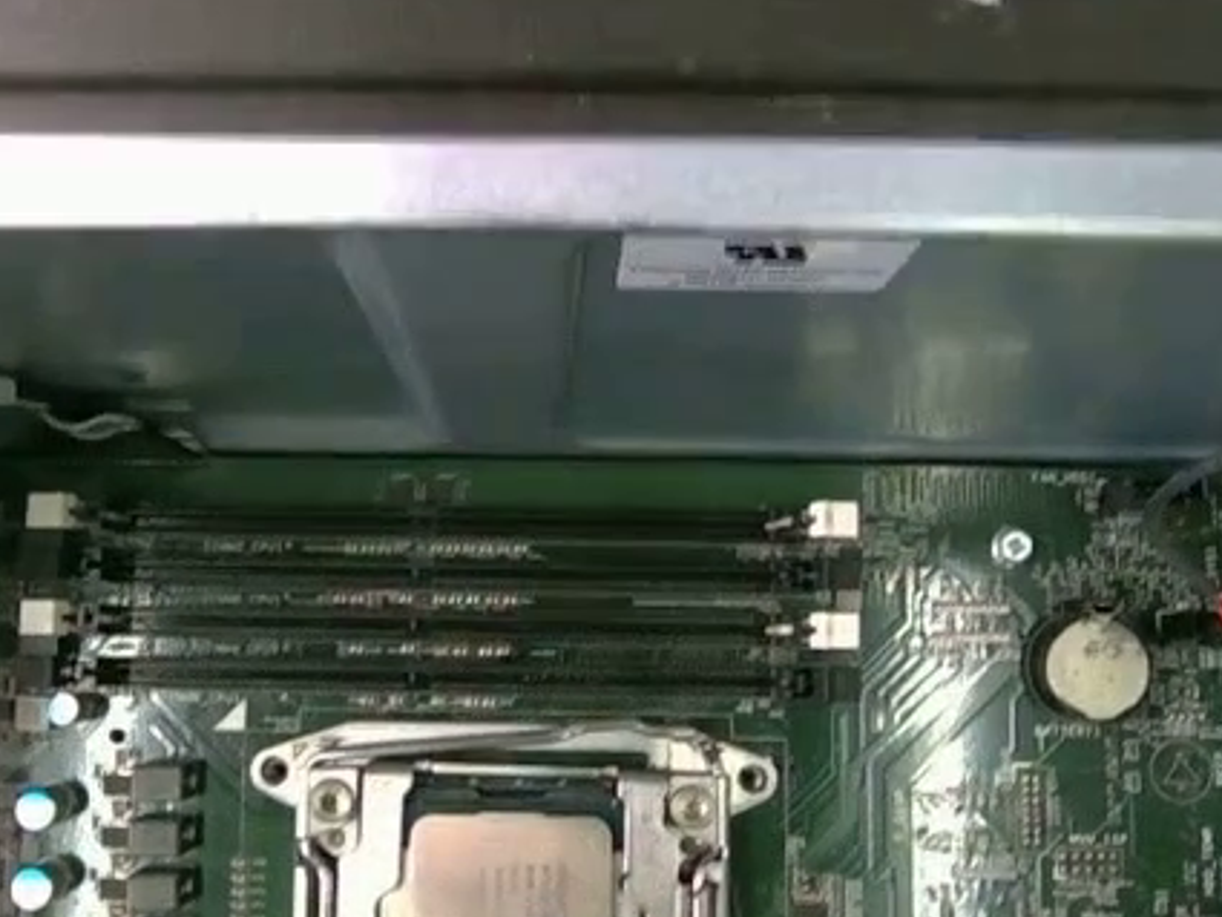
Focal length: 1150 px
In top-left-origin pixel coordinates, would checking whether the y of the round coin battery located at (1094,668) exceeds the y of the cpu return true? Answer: no
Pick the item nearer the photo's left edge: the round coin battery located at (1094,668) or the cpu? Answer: the cpu
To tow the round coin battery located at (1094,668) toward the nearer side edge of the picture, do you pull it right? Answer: yes
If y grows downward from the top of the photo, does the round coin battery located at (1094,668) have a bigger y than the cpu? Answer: no
